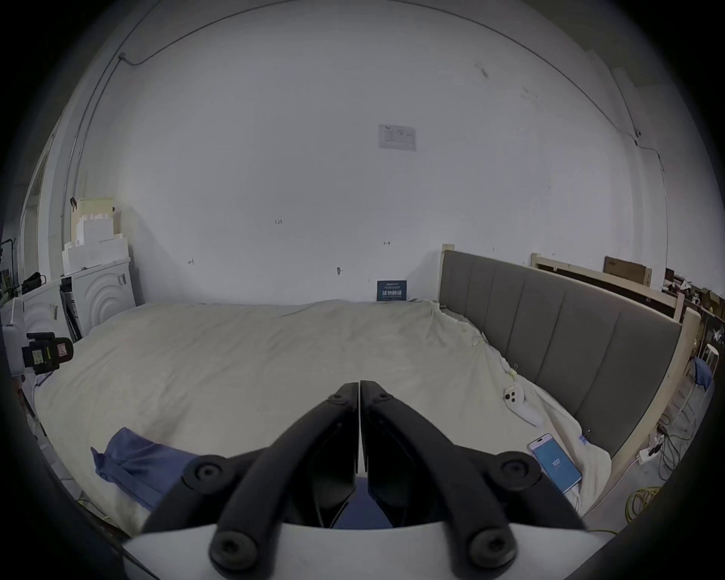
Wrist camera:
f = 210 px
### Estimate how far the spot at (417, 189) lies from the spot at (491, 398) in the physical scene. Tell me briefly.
Estimated: 109.8 centimeters.

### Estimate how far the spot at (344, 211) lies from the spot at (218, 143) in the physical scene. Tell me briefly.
Estimated: 95.2 centimeters.

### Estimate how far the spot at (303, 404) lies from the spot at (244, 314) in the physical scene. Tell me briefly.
Estimated: 70.4 centimeters.

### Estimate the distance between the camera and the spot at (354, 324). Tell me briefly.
Somewhere near 88.9 centimeters.

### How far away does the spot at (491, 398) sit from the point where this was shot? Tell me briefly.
Somewhere near 43.1 centimeters.

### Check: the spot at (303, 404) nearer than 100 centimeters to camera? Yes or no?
Yes.

